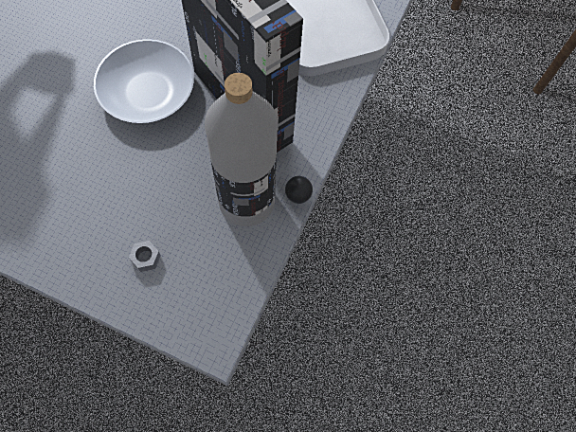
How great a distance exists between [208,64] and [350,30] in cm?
28.4

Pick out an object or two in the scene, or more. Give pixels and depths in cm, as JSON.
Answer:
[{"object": "ball", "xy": [298, 189], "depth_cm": 90.0}, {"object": "nut", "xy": [140, 249], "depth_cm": 88.6}, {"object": "bowl", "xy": [143, 81], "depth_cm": 100.8}, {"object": "bottle", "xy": [243, 152], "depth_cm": 70.2}]

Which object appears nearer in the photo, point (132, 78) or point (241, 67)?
point (241, 67)

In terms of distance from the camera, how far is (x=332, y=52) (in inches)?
41.12

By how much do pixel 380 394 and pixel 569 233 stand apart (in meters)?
0.690

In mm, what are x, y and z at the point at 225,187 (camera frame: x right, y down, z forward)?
(-84, -39, 802)

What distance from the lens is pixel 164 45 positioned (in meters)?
1.005

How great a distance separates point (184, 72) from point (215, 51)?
0.494 feet

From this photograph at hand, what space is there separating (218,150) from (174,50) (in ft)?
1.211

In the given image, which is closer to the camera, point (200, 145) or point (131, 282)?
point (131, 282)

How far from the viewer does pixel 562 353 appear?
5.009 feet

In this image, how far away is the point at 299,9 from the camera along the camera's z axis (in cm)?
107.9

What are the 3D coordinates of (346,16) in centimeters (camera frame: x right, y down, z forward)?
(10.4, -35.7, 107.5)

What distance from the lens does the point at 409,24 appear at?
1.908m

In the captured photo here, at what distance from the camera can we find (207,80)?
987 millimetres

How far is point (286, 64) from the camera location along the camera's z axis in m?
0.765

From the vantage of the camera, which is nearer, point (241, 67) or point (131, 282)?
point (241, 67)

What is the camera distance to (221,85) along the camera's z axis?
0.938 m
